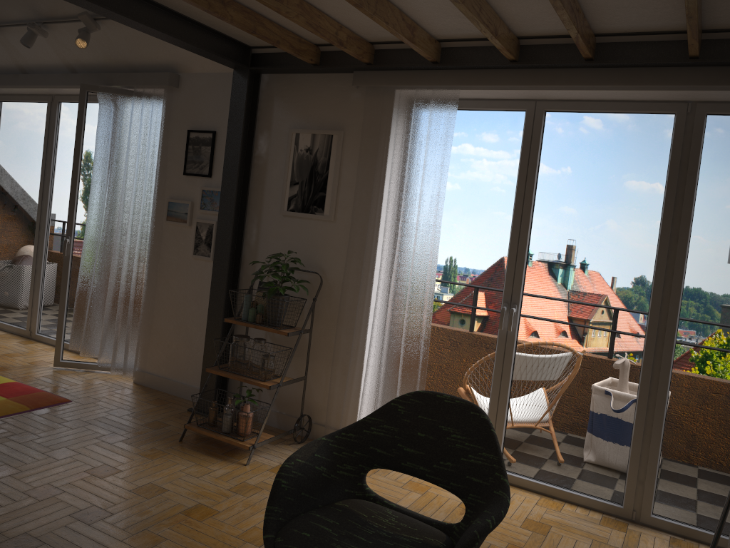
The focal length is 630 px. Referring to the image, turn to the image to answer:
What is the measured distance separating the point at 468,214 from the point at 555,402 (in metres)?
1.21

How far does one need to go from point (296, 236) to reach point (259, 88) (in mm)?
1049

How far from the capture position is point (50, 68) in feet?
17.5

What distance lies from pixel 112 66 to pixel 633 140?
3870 mm

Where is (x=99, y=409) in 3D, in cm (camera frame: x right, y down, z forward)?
(-176, 107, 418)

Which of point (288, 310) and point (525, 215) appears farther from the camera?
point (288, 310)

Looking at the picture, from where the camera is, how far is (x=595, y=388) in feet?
11.5

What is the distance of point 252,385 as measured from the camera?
4.34 meters

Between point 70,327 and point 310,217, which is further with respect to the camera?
point 70,327

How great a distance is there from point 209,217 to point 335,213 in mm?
1058

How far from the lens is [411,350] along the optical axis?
12.2ft

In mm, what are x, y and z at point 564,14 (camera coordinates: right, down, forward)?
(822, -958, 2605)

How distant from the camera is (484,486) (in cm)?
208

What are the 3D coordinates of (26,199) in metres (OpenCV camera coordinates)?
(-3.20, -0.45, 5.95)

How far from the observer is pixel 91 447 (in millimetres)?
3556

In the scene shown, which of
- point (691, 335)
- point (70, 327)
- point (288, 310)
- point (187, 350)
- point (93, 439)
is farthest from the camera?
point (70, 327)

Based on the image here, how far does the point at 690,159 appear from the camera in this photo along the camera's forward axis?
10.8ft

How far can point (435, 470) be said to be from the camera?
2216 mm

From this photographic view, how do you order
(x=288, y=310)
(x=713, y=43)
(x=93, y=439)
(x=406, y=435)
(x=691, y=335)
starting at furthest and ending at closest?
(x=288, y=310)
(x=93, y=439)
(x=691, y=335)
(x=713, y=43)
(x=406, y=435)

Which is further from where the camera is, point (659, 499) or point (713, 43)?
point (659, 499)

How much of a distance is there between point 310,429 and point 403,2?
262 cm

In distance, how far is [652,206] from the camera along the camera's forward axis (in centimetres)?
338

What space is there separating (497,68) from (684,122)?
1012 millimetres
